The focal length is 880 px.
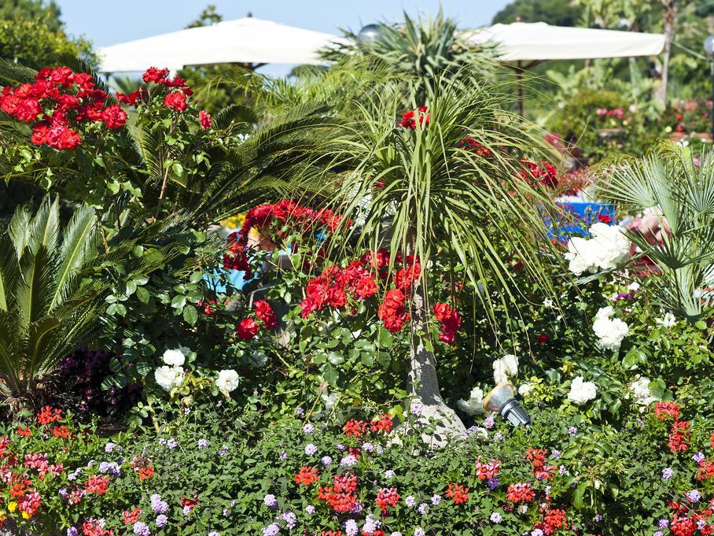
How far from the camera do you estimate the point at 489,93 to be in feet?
12.8

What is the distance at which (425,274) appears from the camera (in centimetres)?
343

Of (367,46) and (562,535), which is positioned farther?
(367,46)

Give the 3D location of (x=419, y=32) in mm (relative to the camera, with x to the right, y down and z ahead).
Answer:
(588, -2213, 8294)

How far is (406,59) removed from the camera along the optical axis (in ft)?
27.4

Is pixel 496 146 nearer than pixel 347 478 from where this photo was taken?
No

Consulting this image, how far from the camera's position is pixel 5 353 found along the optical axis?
3.57m

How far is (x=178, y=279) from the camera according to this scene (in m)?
3.82

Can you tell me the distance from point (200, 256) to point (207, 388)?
603 millimetres

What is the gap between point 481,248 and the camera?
3.48 meters

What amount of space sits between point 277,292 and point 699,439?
72.9 inches

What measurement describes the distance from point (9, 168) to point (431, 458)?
268cm

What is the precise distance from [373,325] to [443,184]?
658 millimetres

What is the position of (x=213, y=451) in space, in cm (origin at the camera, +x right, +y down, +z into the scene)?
(-52, 66, 318)

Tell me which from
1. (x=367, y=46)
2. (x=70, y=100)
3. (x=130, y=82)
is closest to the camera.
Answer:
(x=70, y=100)

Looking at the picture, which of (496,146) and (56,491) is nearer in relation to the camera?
(56,491)

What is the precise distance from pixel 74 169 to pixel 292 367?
4.37ft

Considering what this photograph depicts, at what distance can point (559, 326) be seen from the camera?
4.17 m

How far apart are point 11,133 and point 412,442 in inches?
98.9

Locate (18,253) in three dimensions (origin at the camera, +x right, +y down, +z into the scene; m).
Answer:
(-1.56, -0.07, 4.02)

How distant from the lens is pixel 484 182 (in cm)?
383

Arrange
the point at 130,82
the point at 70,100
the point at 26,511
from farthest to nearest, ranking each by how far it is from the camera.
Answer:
the point at 130,82, the point at 70,100, the point at 26,511

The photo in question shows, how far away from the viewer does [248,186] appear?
454 cm
